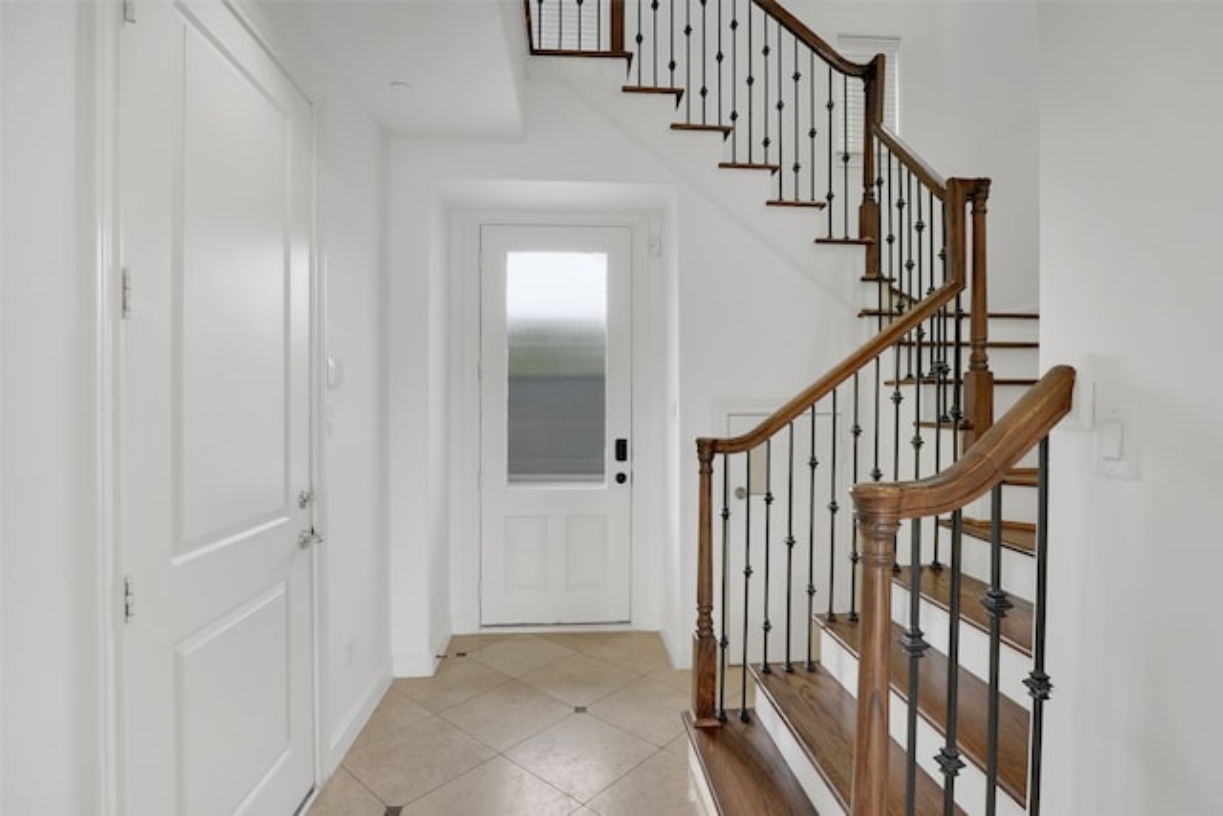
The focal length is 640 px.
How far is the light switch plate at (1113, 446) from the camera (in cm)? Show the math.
Edges: (1115, 403), (1116, 477)
Actual size ≈ 11.9 cm
Apparent size = √((1116 - 1115)² + (477 - 403)²) = 74 px
Depth = focal length · actual size / apparent size = 640 · 11.9 / 74 = 102.9 cm
